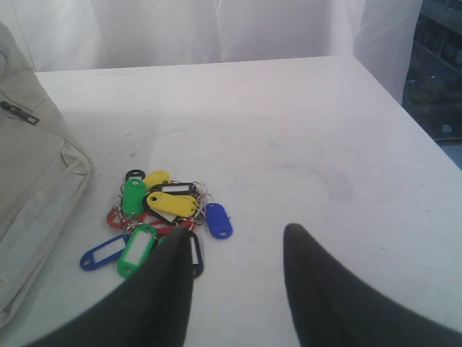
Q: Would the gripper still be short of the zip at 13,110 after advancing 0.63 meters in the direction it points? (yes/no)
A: No.
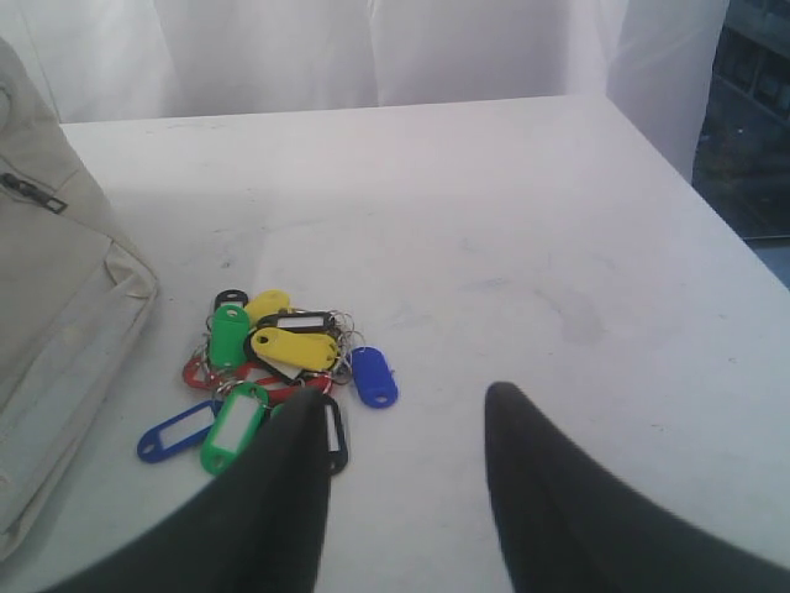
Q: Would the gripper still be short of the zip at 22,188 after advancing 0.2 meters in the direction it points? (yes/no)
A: Yes.
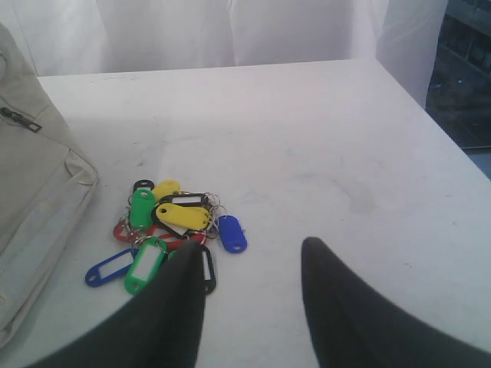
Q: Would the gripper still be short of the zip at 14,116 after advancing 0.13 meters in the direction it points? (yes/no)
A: Yes.
